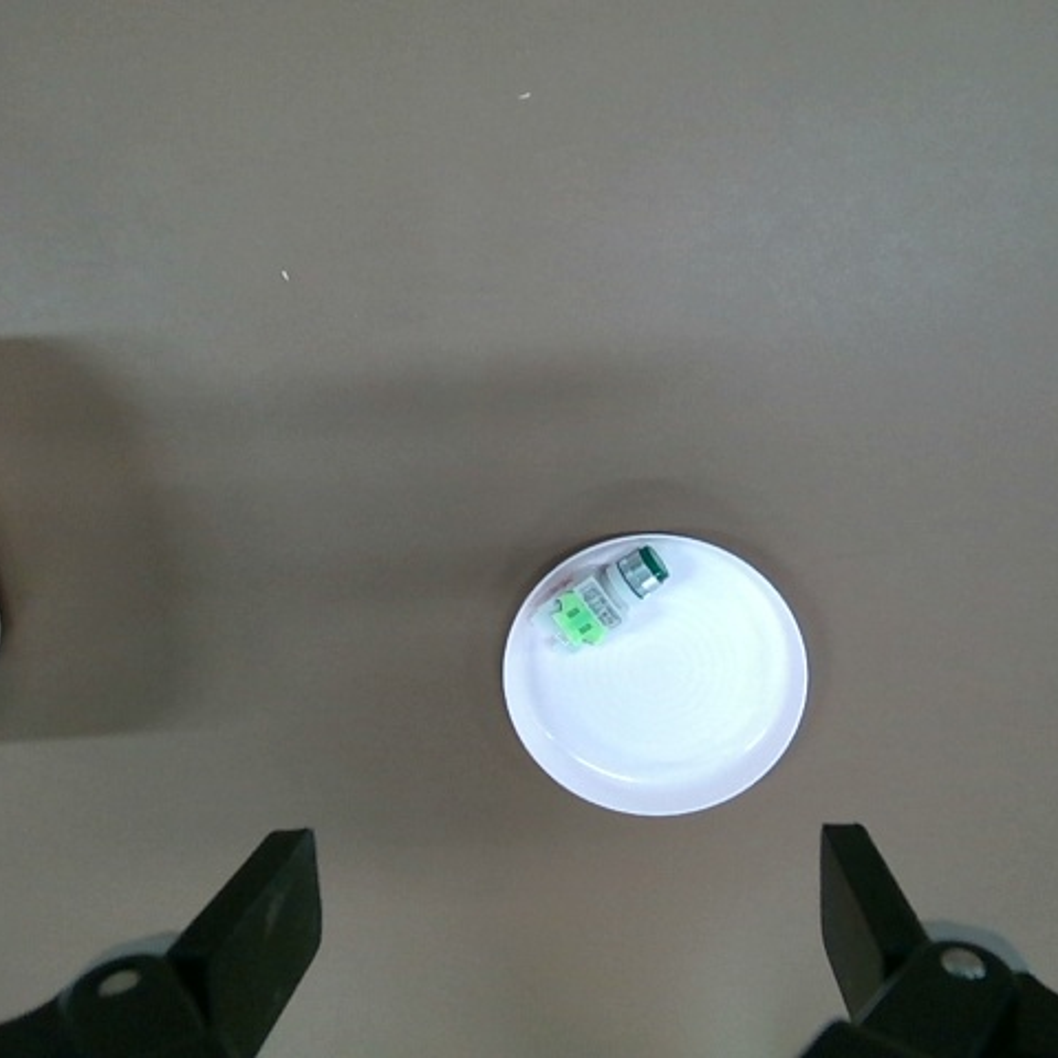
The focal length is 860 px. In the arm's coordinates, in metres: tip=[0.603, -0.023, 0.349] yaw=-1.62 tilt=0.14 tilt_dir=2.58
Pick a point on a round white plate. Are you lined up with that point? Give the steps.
Round white plate: pixel (657, 686)
Where the gripper would land: (643, 491)
Gap right in the image: about 0.007 m
Gap up in the image: about -0.124 m
Image right, in the arm's axes = (cos(yaw), sin(yaw)) = (cos(-1.62), sin(-1.62)) = (-0.049, -0.999)
Image up, in the arm's axes = (-sin(yaw), cos(yaw)) = (0.999, -0.049)
Move = gap right * image right + gap up * image up = 0.007 * (-0.049, -0.999) + (-0.124) * (0.999, -0.049) = (-0.124, -0.001) m
Target = tip + move = (0.603, -0.023) + (-0.124, -0.001) = (0.479, -0.024) m
Distance to move = sqrt((-0.124)^2 + (-0.001)^2) = 0.124 m
Lined up (within 0.02 m)? 0.124 >= 0.02, so no
